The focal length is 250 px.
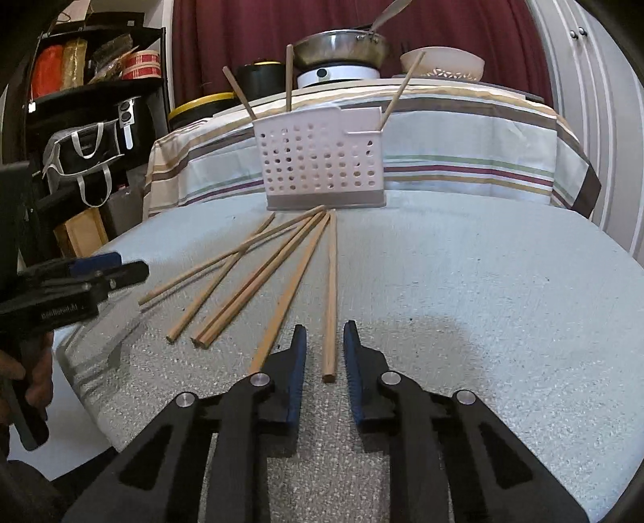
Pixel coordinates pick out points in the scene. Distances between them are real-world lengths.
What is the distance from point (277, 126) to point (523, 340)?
35.8 centimetres

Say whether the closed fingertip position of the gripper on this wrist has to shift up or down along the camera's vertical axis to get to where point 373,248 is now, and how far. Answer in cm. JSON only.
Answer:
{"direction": "up", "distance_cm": 5.7}

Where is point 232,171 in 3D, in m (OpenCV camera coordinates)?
(-0.244, -0.268, 0.593)

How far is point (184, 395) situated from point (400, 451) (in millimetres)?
68

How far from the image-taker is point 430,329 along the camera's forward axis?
0.411ft

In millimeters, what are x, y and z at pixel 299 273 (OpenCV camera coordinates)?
(-18, 2, 188)

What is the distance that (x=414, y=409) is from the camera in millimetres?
62

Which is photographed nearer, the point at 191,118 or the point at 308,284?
the point at 308,284

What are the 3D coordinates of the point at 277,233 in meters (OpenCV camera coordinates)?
(-0.053, -0.044, 0.275)

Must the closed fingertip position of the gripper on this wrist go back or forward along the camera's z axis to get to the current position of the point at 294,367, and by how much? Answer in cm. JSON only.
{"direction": "back", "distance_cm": 4.0}

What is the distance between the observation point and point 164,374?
11.2 centimetres

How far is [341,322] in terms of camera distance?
0.140 metres

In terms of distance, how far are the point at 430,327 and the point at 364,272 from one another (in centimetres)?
7.2

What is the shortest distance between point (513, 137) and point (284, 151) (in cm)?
45.5

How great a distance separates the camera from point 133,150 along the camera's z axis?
69.6 cm

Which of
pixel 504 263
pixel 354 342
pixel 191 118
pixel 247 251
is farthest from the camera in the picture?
pixel 191 118

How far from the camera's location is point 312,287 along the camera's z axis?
0.571ft

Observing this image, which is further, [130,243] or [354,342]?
[130,243]

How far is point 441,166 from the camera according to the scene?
433 mm

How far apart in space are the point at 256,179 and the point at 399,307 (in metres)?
0.553

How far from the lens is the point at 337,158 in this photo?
30.4cm

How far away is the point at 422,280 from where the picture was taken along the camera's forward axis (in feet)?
0.545

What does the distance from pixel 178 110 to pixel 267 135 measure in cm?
66.2

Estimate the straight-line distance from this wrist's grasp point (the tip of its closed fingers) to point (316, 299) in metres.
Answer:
0.038

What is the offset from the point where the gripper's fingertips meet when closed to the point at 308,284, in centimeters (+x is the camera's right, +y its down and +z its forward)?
(-1.2, -2.7, 4.9)

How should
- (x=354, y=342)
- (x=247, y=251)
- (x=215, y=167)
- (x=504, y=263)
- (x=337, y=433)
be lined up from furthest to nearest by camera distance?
(x=215, y=167) → (x=247, y=251) → (x=504, y=263) → (x=354, y=342) → (x=337, y=433)

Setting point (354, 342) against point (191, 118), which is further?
point (191, 118)
